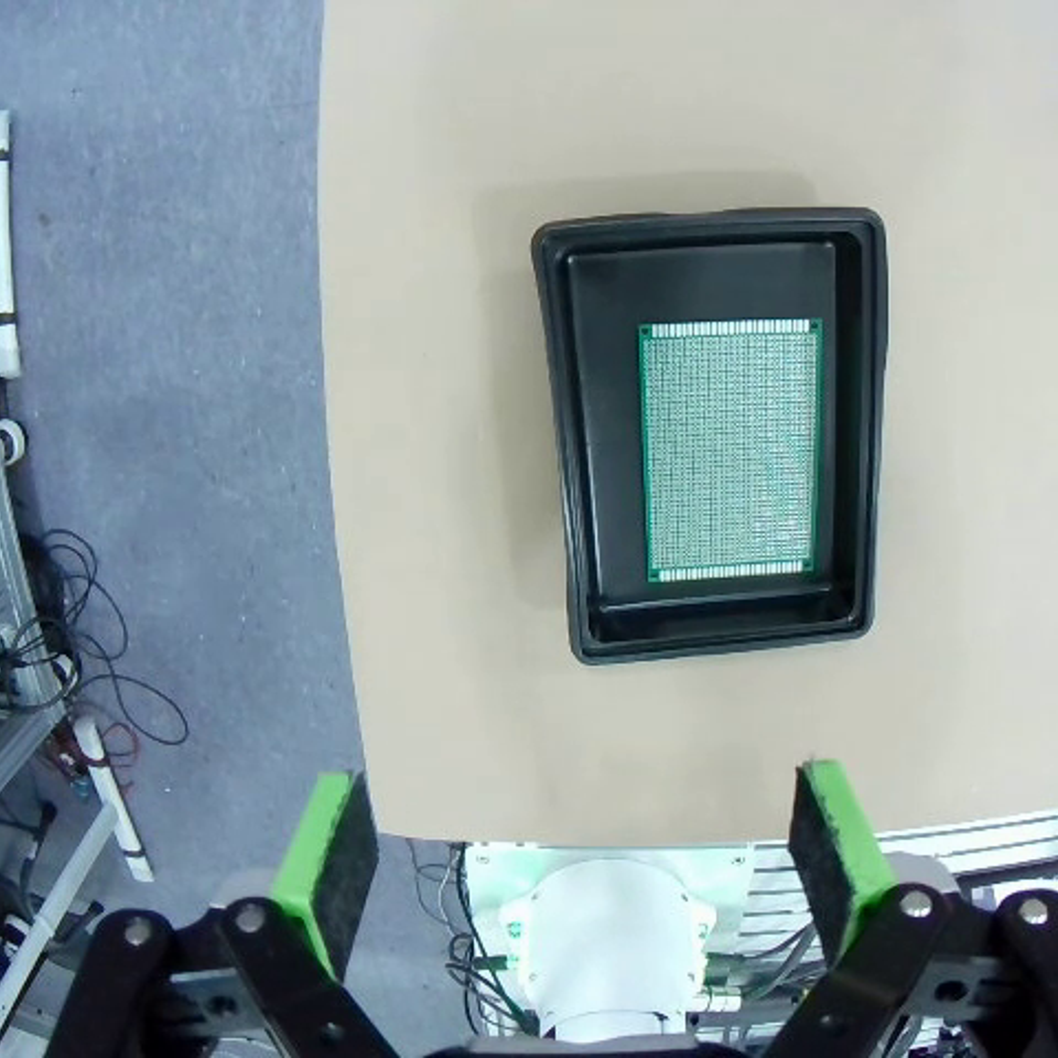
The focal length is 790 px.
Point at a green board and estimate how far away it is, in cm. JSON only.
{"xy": [730, 386], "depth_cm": 33.8}
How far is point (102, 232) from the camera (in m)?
1.108
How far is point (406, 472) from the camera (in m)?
0.354
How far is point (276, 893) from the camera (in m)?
0.103
